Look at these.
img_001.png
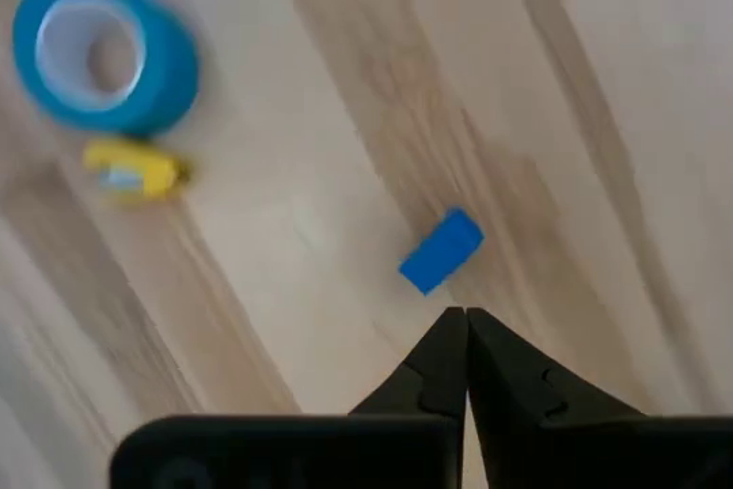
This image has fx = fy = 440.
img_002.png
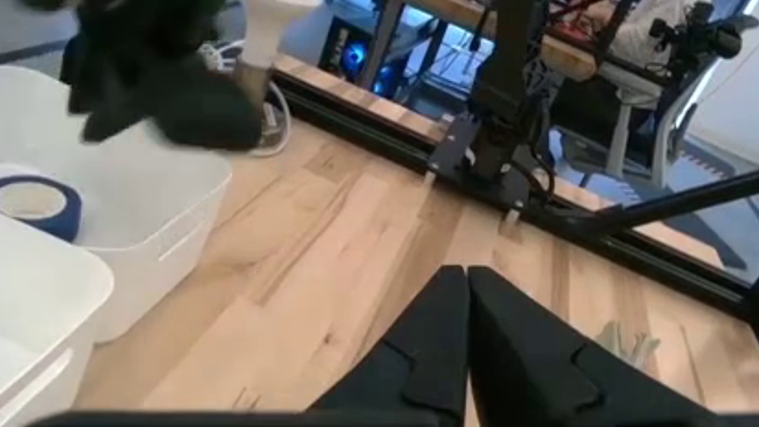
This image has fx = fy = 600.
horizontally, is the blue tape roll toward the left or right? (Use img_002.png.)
left
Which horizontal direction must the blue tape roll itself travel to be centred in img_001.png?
right
